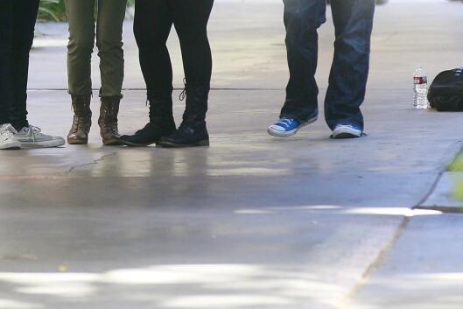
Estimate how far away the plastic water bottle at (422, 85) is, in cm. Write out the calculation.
Edges: (420, 67), (421, 109)
Physical size ≈ 23.7 cm
Size in the image = √((421 - 420)² + (109 - 67)²) = 42 px
Focal length ≈ 3530 px
Distance from the camera = focal length × physical size / size in the image = 3530 × 23.7 / 42 = 1991.9 cm
